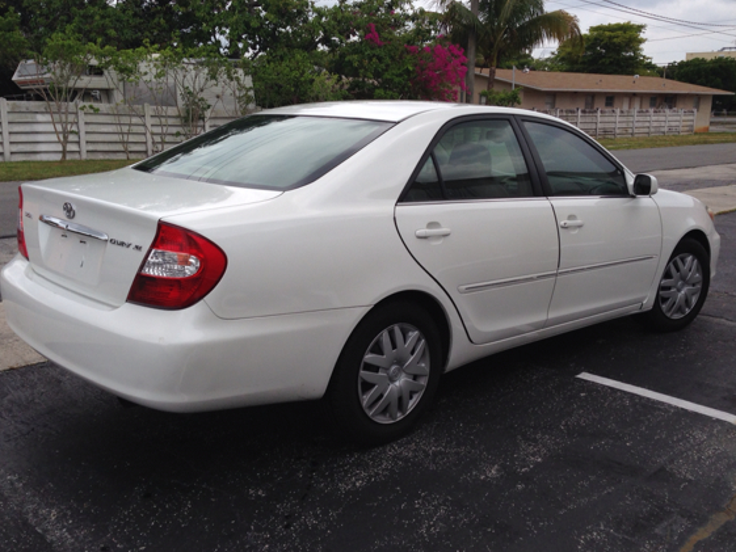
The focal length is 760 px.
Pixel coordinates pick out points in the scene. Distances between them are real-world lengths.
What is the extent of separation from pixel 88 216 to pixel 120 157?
1924 centimetres

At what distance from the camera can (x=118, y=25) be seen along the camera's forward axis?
82.6 feet

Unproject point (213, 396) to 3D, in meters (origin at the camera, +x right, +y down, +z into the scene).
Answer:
(-0.59, 0.46, 2.94)

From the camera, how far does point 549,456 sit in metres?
3.50

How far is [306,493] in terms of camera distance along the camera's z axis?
314 cm

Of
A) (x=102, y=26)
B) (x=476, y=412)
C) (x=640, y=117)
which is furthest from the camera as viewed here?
(x=640, y=117)

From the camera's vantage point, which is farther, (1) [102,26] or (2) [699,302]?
(1) [102,26]

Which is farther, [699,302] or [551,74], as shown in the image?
[551,74]

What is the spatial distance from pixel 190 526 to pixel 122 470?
578 mm

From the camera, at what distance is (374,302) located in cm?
329

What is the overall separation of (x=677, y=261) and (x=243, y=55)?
2039cm

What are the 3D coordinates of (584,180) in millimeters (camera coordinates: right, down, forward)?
(1304, -577, 4587)

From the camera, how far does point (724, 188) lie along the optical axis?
15.7m

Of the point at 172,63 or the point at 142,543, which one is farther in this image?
the point at 172,63

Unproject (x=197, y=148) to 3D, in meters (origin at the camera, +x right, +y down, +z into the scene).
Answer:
(-0.93, -0.69, 4.14)

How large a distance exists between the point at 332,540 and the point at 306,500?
12.3 inches

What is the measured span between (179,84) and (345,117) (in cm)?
1858

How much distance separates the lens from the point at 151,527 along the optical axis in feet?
9.39

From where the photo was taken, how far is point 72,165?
18.8 metres

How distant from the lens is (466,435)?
3718 mm

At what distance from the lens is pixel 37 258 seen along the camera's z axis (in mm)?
3533

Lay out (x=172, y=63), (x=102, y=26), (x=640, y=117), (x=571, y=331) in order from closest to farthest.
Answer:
(x=571, y=331), (x=172, y=63), (x=102, y=26), (x=640, y=117)

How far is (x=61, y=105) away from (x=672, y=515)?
800 inches
